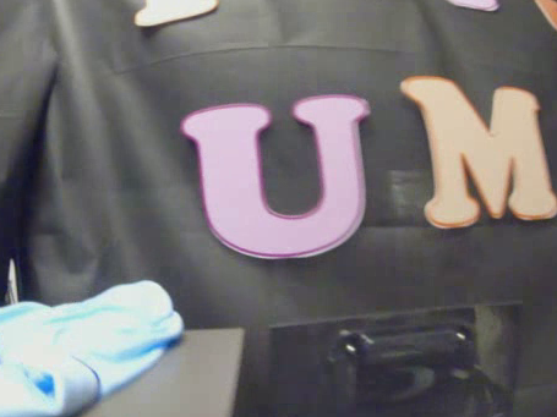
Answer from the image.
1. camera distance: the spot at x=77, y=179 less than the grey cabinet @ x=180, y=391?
No
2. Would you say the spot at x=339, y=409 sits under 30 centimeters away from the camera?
No
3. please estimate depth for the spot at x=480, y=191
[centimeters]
Approximately 67.6 centimeters
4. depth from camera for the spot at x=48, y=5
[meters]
Approximately 0.662 meters
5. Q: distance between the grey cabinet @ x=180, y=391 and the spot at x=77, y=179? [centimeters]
Approximately 55.9 centimeters
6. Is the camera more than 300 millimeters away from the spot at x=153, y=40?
Yes
